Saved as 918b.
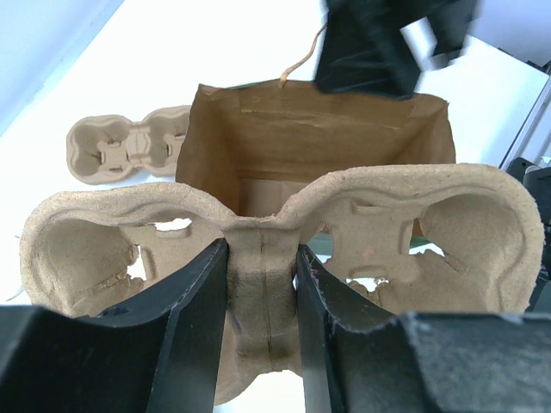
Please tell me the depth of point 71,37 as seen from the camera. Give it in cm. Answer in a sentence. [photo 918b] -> I'd estimate 59.5 centimetres.
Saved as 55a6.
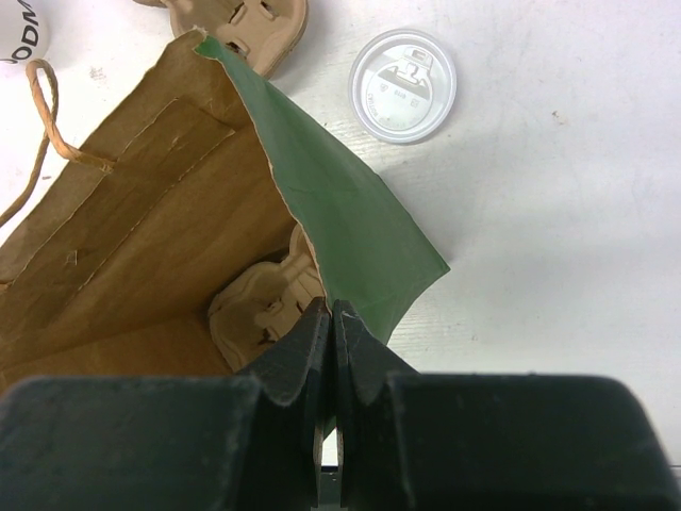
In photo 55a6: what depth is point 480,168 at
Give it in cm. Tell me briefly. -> Somewhere near 37.1 centimetres.
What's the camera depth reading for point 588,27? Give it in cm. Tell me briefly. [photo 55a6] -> 34.1 centimetres.
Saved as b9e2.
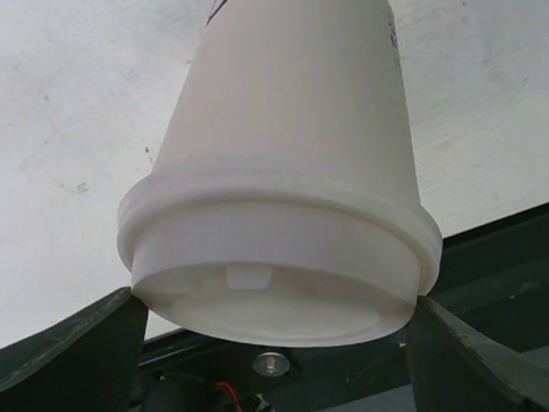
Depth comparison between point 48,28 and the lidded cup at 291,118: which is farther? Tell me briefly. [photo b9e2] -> Farther: point 48,28
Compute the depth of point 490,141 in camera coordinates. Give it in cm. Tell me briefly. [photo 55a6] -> Close to 36.7 centimetres.
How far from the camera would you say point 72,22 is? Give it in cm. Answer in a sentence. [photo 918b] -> It's roughly 59.0 centimetres from the lens.
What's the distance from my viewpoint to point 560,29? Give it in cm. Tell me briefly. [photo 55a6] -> 34.5 centimetres, roughly.
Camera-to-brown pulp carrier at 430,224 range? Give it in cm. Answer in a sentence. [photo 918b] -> It's roughly 15.1 centimetres from the lens.
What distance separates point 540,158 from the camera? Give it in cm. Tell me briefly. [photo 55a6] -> Roughly 36.1 centimetres from the viewpoint.
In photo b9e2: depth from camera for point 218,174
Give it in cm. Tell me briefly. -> Somewhere near 10.4 centimetres.
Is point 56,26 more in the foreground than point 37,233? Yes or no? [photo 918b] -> No.
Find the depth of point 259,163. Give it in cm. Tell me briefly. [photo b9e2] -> 10.4 centimetres from the camera.
